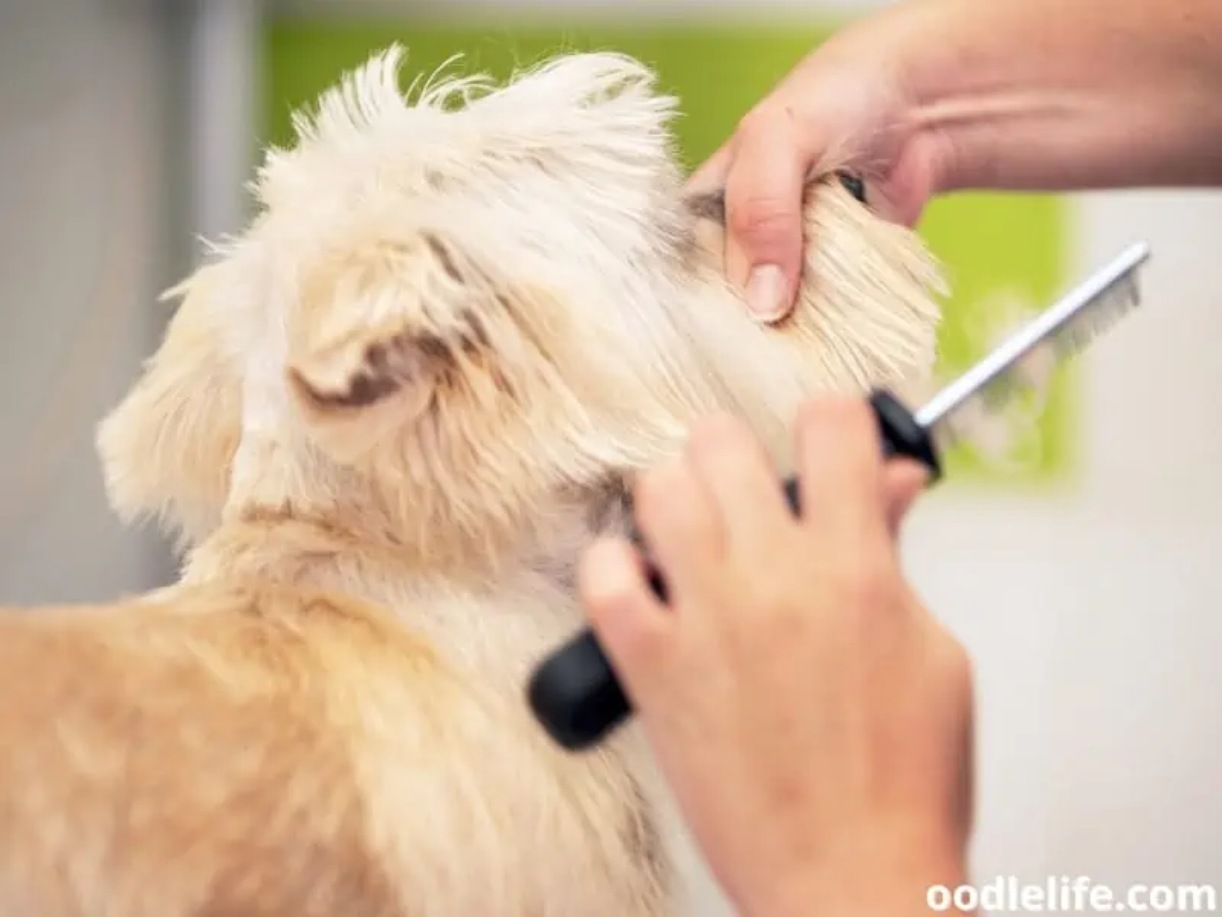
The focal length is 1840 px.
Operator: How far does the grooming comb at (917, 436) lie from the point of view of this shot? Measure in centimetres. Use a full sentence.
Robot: Seen from the camera, the grooming comb at (917, 436) lies at a depth of 45.2 centimetres.
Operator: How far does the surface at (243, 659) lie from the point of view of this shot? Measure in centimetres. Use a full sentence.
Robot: Seen from the camera, the surface at (243, 659) lies at a depth of 50.7 centimetres.
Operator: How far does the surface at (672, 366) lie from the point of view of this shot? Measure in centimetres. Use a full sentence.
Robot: Seen from the camera, the surface at (672, 366) lies at a depth of 54.5 centimetres.
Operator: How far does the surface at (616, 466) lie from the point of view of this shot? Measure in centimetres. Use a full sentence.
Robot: Seen from the camera, the surface at (616, 466) lies at a depth of 52.7 centimetres.
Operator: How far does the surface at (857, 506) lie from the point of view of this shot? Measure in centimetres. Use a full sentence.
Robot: Seen from the camera, the surface at (857, 506) lies at a depth of 43.1 centimetres.
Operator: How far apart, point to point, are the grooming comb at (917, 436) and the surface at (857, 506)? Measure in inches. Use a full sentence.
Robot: distance from the grooming comb at (917, 436) to the surface at (857, 506) is roughly 1.3 inches
